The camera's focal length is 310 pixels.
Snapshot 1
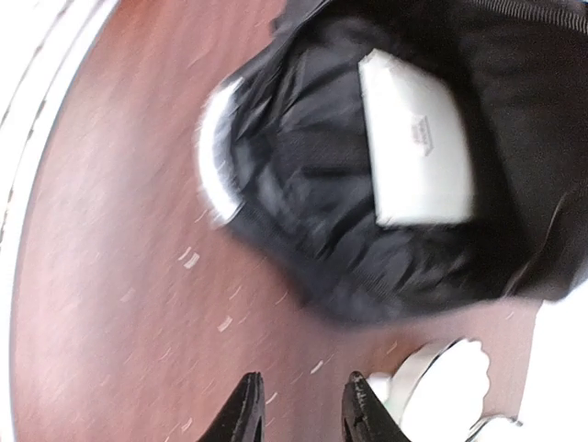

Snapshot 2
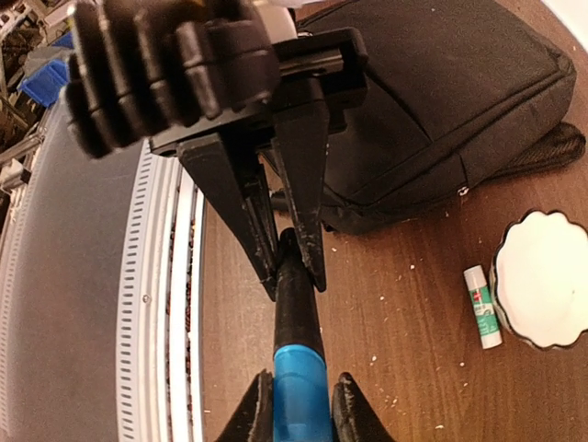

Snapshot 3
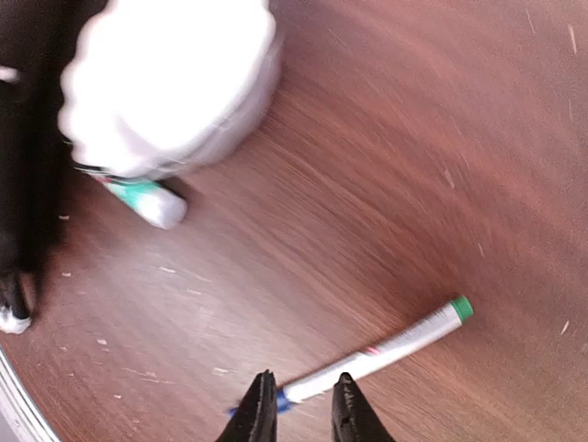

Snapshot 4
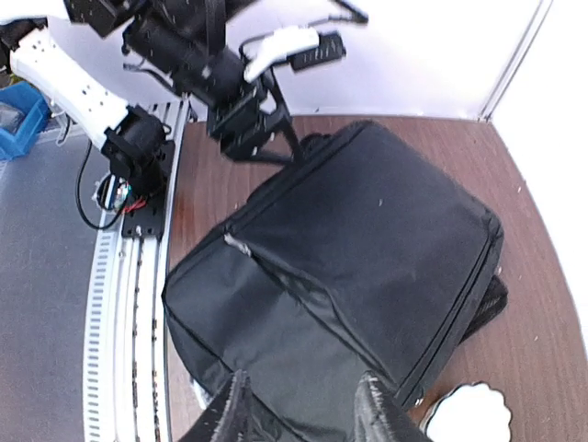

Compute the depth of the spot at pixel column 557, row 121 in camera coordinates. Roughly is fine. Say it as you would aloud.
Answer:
Forty-six centimetres
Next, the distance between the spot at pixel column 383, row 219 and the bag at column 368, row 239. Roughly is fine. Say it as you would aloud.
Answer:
Three centimetres
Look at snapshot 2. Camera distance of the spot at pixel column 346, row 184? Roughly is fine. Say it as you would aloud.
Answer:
Twenty-five centimetres
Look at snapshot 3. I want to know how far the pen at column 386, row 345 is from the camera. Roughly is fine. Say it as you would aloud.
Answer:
Fourteen centimetres
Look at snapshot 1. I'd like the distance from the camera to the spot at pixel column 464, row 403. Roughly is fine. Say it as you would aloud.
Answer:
Twenty-five centimetres
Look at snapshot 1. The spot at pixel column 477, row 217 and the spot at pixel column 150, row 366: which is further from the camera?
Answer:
The spot at pixel column 477, row 217
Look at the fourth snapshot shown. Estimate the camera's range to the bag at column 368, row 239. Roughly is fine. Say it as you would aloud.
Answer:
Thirty-three centimetres
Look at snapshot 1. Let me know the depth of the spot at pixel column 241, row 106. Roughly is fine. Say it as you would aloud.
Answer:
Twenty-one centimetres
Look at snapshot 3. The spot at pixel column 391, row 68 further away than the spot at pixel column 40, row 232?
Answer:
No
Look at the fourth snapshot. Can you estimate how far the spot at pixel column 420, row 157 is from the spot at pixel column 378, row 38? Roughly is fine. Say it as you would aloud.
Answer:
Twenty-six centimetres
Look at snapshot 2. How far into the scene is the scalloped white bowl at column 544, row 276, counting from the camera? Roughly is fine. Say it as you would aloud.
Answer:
Twenty-three centimetres
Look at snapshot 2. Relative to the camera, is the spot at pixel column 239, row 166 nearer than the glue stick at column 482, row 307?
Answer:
Yes
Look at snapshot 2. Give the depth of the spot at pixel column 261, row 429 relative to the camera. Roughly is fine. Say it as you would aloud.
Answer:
Six centimetres
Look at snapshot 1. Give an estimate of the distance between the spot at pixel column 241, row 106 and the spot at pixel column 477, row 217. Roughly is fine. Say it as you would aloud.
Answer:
Twenty-two centimetres
